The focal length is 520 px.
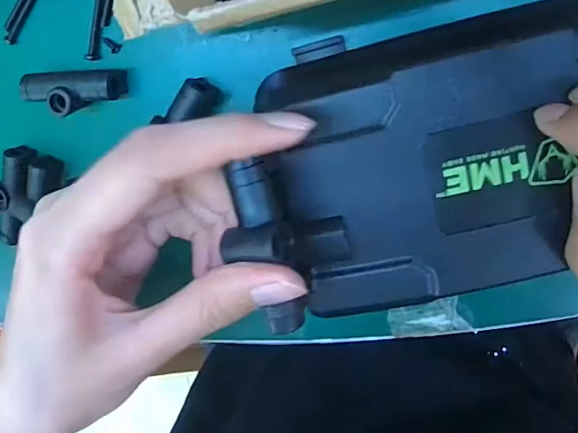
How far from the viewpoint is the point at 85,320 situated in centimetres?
14.5

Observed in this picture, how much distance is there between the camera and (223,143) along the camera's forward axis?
0.136 meters

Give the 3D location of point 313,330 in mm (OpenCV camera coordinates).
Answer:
(12, 52, 233)

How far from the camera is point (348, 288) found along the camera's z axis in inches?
7.30

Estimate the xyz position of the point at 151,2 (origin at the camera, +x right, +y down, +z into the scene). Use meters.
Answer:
(-0.040, -0.064, 0.140)

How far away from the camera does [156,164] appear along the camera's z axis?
13.4 cm

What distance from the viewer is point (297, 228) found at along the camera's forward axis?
7.17 inches

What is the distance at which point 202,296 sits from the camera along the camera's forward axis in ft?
0.495

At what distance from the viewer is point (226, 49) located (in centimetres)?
19.7

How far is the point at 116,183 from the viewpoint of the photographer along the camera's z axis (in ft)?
0.437

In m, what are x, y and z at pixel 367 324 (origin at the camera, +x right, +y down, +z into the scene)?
(0.036, 0.049, 0.228)

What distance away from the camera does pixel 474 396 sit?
0.962ft
